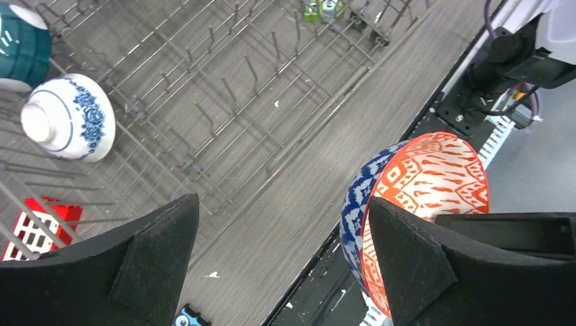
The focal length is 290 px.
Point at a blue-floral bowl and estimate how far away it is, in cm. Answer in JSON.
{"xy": [66, 115], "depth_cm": 34.4}
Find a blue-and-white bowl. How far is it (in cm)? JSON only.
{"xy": [367, 176], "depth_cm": 16.3}
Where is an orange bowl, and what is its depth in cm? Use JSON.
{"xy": [430, 181], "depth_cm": 21.8}
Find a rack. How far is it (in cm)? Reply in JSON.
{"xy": [227, 77], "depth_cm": 47.9}
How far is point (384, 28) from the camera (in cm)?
49.4
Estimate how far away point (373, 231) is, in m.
0.136
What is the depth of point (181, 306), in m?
0.426
